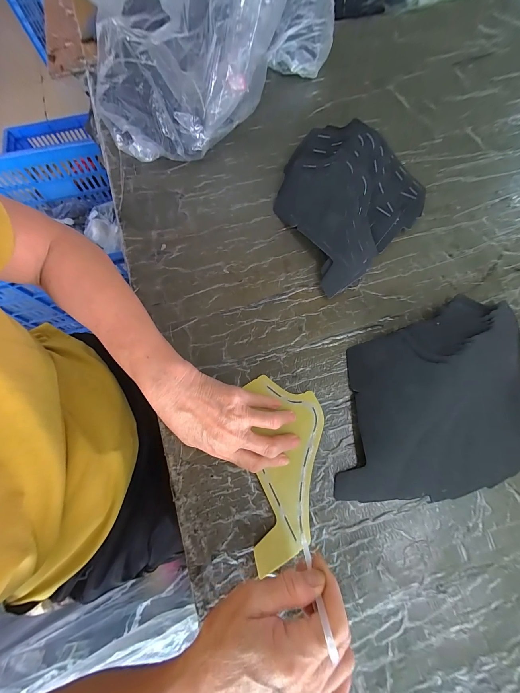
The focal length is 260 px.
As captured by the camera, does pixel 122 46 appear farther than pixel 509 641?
Yes

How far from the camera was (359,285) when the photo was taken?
357mm

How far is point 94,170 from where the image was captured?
0.75 m

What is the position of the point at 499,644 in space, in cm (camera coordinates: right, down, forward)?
(22.6, 28.1, 24.2)

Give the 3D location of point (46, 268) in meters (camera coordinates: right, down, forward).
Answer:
(-0.211, -0.077, 0.253)

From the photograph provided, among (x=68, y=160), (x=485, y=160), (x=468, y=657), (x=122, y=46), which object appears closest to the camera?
(x=468, y=657)

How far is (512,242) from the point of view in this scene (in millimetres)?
381

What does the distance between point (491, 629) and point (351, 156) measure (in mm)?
558

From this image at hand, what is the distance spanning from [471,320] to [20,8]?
2.44 metres

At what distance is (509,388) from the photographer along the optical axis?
28.0cm

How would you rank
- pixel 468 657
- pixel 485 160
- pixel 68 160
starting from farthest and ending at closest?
pixel 68 160, pixel 485 160, pixel 468 657

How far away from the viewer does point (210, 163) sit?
41.2 cm

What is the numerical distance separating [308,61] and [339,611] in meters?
0.72

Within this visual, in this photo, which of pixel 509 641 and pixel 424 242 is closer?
pixel 509 641

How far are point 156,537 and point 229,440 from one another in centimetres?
22.1

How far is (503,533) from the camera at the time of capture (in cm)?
27.0

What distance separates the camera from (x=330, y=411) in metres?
0.31

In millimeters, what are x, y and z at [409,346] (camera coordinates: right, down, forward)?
(174, 0, 299)

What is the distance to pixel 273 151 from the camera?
0.43 m

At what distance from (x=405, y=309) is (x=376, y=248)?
3.83 inches

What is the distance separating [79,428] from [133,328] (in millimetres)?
135

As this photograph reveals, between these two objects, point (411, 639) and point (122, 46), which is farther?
point (122, 46)

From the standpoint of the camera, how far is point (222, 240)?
375mm
